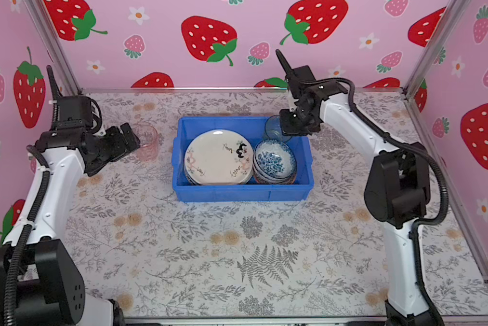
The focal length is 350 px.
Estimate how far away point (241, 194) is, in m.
0.979
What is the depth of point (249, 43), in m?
1.148
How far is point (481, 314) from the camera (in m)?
0.798
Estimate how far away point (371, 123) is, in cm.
64.6
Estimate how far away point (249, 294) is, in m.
0.825
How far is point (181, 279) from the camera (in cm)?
84.2
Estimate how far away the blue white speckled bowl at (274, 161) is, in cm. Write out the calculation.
Real size ≈ 12.1 cm
Opposite edges: (251, 161), (296, 161)
Size in pixels = 296 − 251 = 45 px
Distance = focal length × real size ÷ size in pixels = 350 × 12.1 ÷ 45 = 94.1 cm
